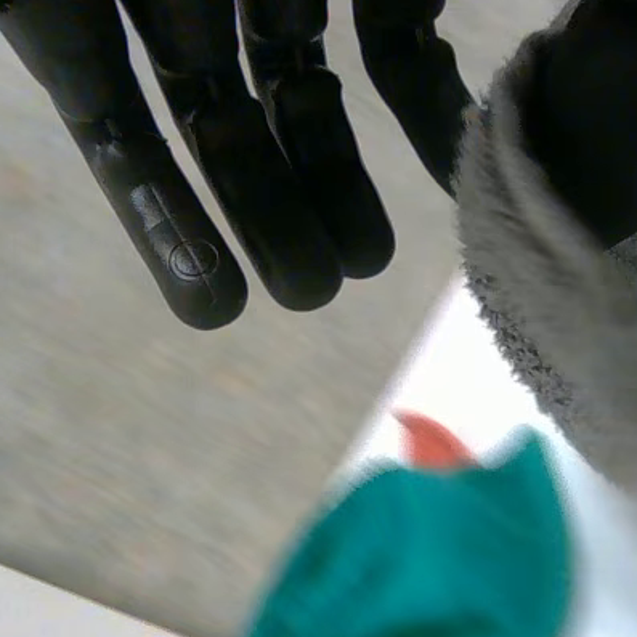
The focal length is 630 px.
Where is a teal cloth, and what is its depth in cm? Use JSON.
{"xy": [427, 588], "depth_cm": 29.1}
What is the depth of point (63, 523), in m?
0.608
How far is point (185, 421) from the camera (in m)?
0.624
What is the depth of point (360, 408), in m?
0.668
